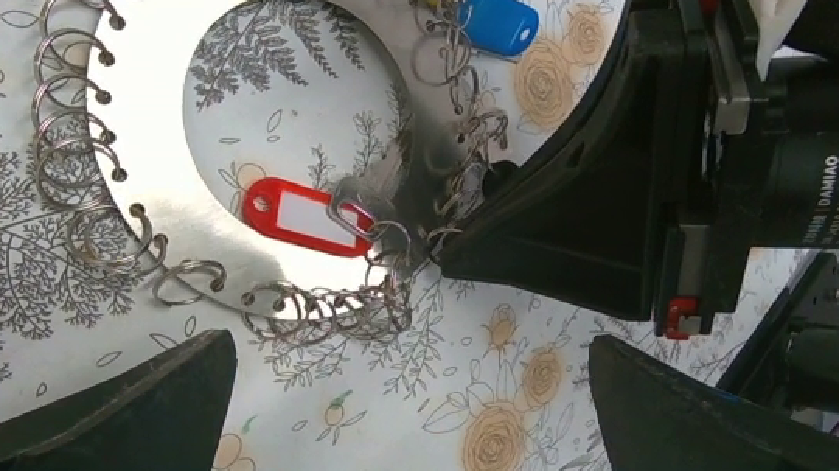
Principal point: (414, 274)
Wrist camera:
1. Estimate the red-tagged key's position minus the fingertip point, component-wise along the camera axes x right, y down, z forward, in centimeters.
[-4.3, -4.0, 6.5]
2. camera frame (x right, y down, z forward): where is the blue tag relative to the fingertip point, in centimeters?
[3.6, -12.2, 10.1]
